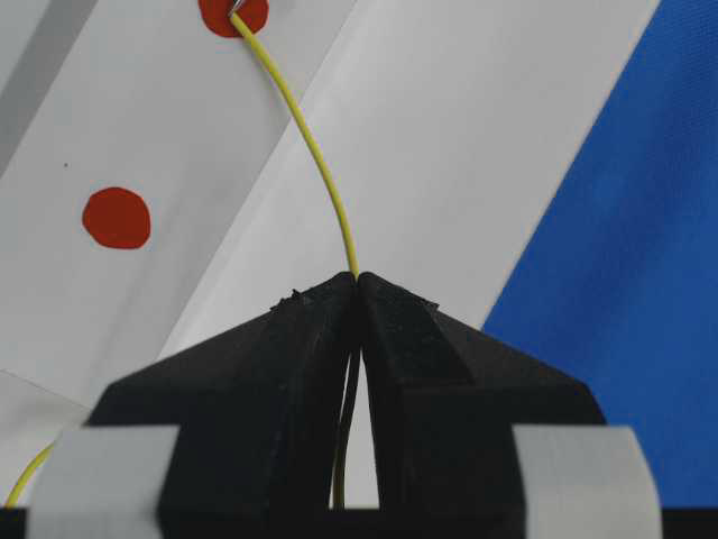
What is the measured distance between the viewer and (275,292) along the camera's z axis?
212 millimetres

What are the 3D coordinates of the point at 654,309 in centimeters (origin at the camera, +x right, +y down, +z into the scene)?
(10.7, 1.6, 24.8)

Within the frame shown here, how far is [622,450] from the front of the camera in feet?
0.22

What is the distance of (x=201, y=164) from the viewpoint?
180 mm

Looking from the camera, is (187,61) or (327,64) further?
(327,64)

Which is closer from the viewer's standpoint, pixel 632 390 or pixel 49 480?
pixel 49 480

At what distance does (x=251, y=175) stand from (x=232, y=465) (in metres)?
0.13

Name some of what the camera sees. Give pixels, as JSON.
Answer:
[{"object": "solder", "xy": [320, 156]}]

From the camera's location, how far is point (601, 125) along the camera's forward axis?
231 mm

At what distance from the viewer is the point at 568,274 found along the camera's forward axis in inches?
9.37

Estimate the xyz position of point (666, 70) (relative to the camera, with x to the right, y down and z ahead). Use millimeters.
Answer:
(105, -63, 232)

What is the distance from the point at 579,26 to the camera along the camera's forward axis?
21.8cm

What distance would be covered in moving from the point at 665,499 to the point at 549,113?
147 millimetres

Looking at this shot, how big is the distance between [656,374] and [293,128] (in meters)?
0.15

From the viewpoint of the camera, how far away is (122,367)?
7.29 inches

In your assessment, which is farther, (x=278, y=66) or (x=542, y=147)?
(x=542, y=147)

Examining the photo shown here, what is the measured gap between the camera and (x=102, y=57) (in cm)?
17.1

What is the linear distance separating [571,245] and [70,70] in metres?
0.16
